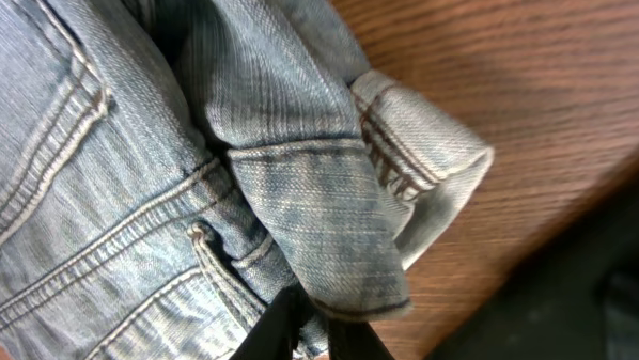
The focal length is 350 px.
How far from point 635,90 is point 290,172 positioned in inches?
3.73

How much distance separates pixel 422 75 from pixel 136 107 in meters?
0.089

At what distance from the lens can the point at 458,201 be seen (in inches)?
3.81

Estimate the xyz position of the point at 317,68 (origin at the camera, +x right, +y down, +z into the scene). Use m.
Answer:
(0.000, -0.027, 0.086)

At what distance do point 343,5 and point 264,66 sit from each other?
3.4 cm

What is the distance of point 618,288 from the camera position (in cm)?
10.8

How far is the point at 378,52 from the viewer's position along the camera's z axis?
0.347 ft

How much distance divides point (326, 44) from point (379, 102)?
24mm

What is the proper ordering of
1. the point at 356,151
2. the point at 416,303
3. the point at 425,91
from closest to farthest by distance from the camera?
1. the point at 356,151
2. the point at 425,91
3. the point at 416,303

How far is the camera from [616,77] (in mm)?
93

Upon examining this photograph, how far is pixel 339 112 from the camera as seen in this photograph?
0.085 meters

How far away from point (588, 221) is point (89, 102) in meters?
0.172

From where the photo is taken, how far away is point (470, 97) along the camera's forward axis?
0.342 feet

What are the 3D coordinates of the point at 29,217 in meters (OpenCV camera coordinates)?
(-0.130, 0.017, 0.151)

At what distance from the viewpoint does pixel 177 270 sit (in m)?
0.136

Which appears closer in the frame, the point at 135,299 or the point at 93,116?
the point at 93,116

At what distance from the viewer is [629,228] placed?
10.3 cm

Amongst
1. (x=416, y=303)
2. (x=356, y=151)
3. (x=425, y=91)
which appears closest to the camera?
(x=356, y=151)

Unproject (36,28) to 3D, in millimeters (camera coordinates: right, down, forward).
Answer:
(-99, -53, 118)

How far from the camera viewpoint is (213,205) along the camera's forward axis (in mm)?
114

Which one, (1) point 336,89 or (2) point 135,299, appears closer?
(1) point 336,89

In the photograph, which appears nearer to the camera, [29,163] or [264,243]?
[264,243]

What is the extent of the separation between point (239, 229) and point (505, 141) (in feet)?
0.293
